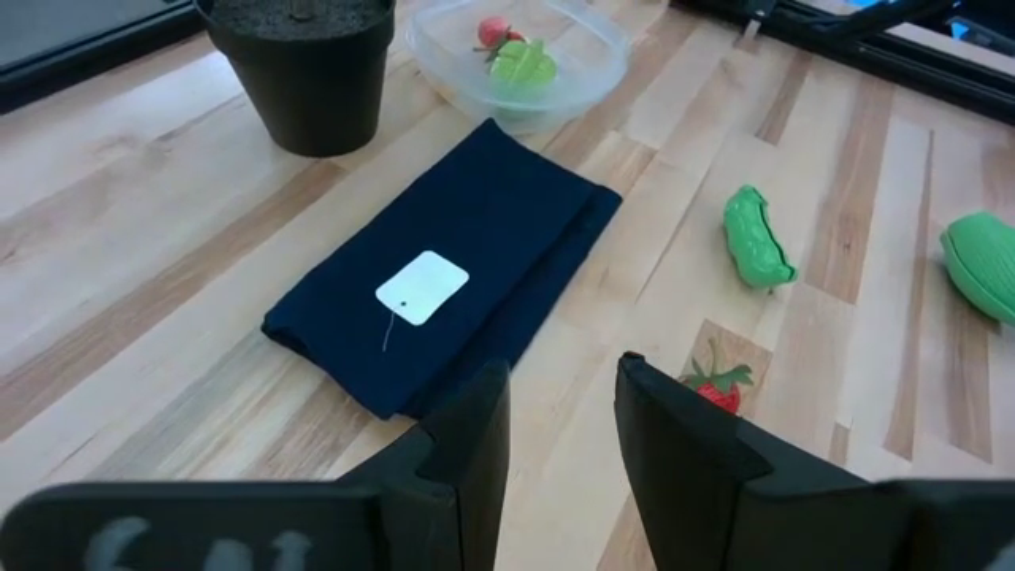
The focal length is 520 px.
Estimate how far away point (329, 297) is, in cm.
28.9
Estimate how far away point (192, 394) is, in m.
0.26
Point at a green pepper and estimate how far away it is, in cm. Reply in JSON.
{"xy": [766, 270], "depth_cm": 32.8}
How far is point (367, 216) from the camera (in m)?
0.35
